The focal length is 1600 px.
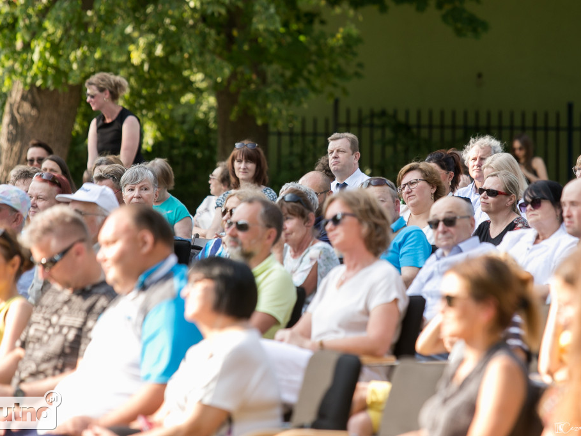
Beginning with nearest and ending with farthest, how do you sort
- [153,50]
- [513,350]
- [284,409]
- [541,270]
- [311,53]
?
[513,350]
[284,409]
[541,270]
[153,50]
[311,53]

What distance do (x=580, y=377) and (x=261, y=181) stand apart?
9.56 meters

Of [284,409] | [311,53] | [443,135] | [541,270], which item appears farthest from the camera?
[443,135]

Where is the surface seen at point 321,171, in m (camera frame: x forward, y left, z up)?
(15.65, -0.30, 0.46)

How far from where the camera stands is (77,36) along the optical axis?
20.0m

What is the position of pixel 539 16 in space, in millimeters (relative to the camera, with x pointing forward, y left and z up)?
(30626, -4769, 3846)

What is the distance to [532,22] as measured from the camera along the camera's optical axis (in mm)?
30641

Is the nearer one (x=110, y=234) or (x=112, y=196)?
(x=110, y=234)

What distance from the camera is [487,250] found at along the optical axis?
8.62 metres

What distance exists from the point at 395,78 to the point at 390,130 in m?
2.08

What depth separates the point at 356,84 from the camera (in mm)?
31603

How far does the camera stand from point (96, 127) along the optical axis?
16.2 m

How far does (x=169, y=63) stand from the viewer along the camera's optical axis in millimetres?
24254

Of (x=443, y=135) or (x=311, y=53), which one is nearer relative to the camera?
(x=311, y=53)

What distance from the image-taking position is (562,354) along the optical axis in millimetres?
6523

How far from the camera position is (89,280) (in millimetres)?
7443

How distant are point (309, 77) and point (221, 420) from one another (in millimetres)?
20408

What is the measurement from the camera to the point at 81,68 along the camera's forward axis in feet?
65.4

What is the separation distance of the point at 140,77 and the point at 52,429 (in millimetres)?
18254

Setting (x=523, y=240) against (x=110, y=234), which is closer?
(x=110, y=234)

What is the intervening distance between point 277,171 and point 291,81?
460 cm

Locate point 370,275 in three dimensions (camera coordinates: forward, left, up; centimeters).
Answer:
(759, -38, -27)

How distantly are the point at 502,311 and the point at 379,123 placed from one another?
25175mm
